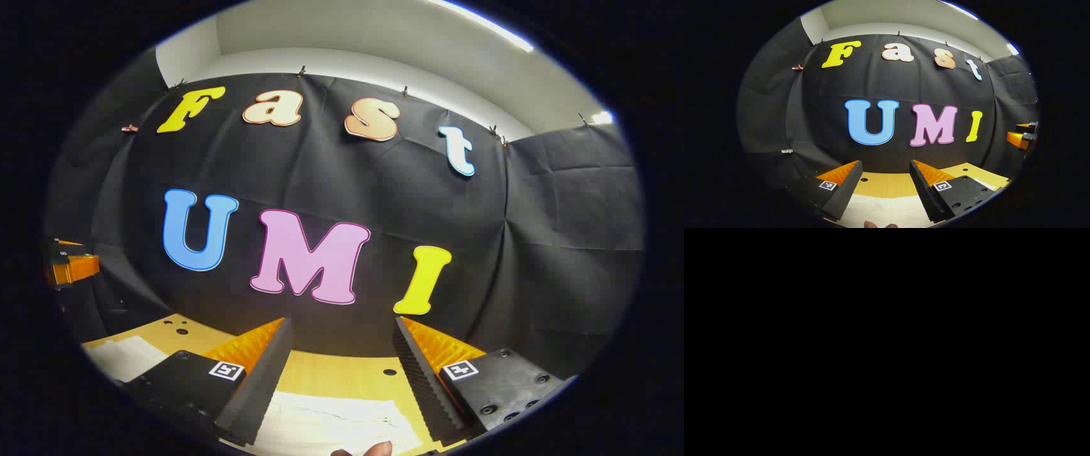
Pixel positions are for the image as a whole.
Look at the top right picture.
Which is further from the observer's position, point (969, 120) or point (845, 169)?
point (969, 120)

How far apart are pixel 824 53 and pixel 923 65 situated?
0.70 m

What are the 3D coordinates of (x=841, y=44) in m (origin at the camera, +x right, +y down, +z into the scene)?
(-0.329, -0.589, 0.499)

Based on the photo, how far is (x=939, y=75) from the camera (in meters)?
0.52

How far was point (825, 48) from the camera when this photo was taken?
50.1cm

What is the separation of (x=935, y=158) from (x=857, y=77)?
2.466 ft

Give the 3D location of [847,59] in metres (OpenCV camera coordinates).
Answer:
(-0.240, -0.392, 0.505)

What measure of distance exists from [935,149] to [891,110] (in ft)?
1.30

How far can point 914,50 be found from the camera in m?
0.51

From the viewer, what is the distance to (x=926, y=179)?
7.8cm

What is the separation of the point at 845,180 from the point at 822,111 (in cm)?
59.2

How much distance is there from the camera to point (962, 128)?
539 mm

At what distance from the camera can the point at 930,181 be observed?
71 millimetres

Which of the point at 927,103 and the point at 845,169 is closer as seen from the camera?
the point at 845,169

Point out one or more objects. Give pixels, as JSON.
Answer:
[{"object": "white trousers", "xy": [887, 210]}, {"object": "pale wooden bench", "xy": [887, 185]}]

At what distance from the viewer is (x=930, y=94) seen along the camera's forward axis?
0.53 meters

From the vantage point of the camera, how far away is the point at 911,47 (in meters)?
0.51

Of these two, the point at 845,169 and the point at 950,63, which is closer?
the point at 845,169
